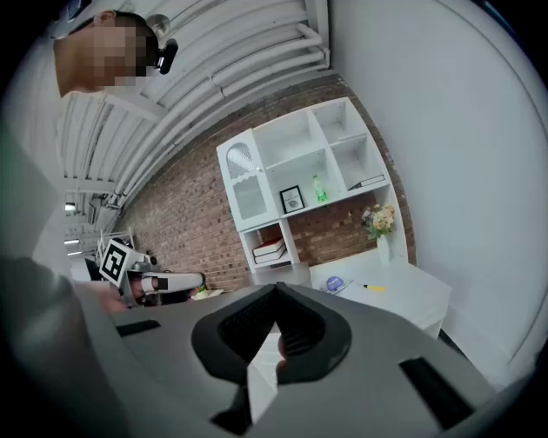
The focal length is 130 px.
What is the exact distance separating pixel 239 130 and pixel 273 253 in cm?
123.0

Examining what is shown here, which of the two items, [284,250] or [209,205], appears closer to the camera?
[284,250]

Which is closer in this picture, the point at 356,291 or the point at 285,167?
the point at 356,291

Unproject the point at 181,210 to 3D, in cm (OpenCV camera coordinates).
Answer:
(-113.3, -10.2, 142.4)

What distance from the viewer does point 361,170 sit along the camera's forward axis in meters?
0.850

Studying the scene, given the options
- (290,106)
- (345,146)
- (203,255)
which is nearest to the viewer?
(345,146)

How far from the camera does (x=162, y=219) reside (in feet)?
5.099

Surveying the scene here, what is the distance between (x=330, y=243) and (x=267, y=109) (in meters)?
1.410

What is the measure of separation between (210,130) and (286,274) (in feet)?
5.451

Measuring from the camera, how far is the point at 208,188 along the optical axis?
4.247 feet

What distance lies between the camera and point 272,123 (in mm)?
790

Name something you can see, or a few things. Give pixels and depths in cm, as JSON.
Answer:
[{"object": "box", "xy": [289, 273], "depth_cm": 69.8}, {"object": "pen", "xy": [374, 288], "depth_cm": 54.2}]

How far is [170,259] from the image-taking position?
153.9cm

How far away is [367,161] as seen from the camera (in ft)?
2.410

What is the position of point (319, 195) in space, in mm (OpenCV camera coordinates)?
(304, -154, 842)

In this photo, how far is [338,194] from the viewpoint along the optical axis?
767 millimetres

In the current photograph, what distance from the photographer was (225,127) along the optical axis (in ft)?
4.022

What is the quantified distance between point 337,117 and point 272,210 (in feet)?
2.906
